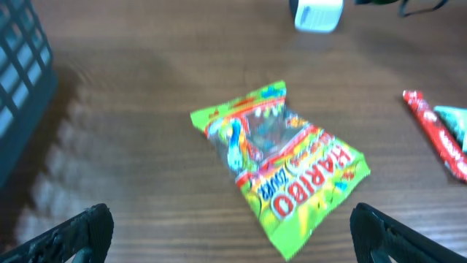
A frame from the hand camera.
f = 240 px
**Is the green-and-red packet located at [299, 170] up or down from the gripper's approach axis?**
down

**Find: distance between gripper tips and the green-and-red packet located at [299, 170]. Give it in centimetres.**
16.5

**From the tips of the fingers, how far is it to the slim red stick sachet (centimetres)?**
35.6

